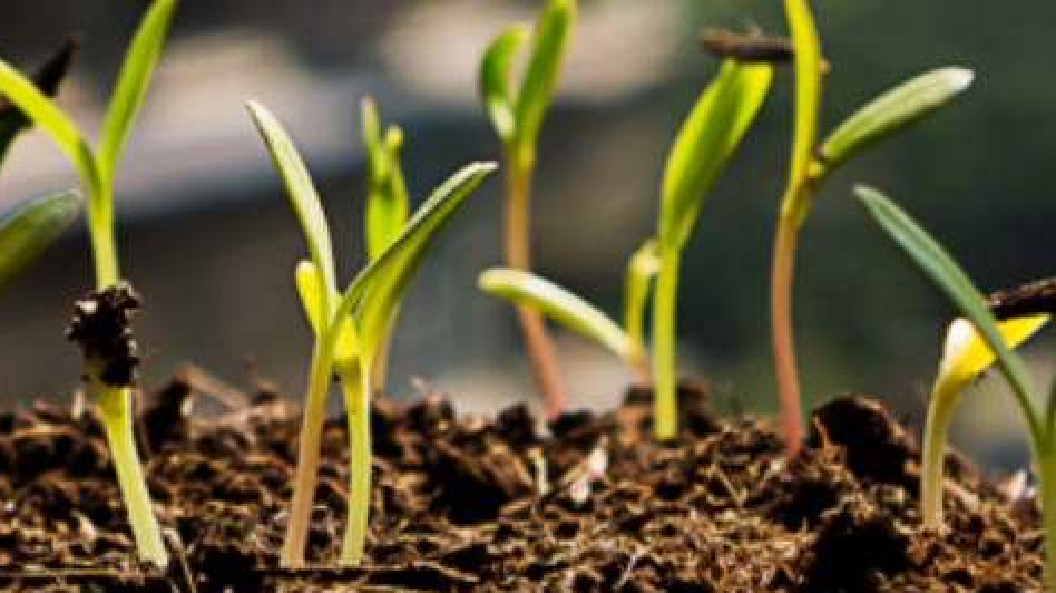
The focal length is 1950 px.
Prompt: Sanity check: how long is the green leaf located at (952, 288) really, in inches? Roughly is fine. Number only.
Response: 1

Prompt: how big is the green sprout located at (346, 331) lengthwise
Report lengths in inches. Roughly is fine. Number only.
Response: 2

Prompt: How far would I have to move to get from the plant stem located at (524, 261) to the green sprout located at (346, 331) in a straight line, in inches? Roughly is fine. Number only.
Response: 4

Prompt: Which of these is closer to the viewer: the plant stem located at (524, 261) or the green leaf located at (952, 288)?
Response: green leaf

